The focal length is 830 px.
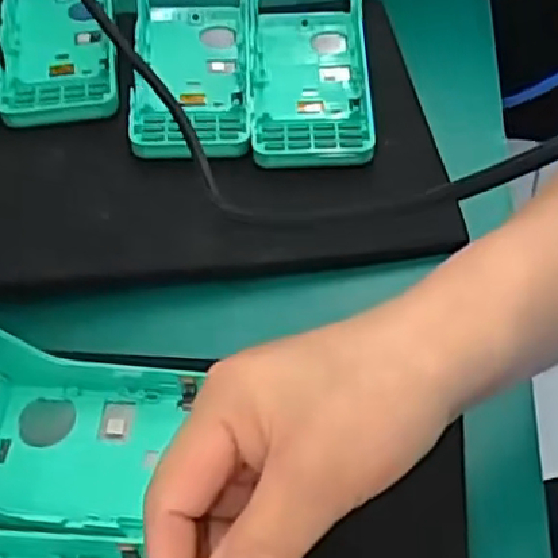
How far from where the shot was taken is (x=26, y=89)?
0.52 meters

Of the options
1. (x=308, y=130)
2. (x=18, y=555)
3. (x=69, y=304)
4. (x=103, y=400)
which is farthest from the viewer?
(x=308, y=130)

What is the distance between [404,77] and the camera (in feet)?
1.75

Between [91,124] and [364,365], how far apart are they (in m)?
0.32

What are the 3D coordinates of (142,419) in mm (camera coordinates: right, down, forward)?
(-64, 66, 397)

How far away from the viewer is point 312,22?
1.887ft

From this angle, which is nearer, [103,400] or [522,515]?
[103,400]

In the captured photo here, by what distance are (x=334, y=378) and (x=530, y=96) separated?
705mm

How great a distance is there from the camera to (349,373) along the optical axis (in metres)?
0.26

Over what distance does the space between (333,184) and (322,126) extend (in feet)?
0.15

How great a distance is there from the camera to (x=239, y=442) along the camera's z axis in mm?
256

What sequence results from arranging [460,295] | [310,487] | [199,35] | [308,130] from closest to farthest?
[310,487], [460,295], [308,130], [199,35]

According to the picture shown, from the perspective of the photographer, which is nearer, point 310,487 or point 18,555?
point 310,487

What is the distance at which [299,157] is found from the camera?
1.583 ft

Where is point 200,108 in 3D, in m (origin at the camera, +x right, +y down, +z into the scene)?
(-0.050, -0.109, 0.521)

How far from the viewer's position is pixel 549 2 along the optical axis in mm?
1030

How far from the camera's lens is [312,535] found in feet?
0.82

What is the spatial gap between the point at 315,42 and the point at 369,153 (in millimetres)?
125

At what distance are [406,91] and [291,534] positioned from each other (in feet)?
1.14

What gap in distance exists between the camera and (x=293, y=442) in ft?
0.82

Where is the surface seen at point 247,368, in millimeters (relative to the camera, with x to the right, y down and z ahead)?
(-10, 28, 262)

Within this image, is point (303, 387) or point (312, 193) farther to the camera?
point (312, 193)
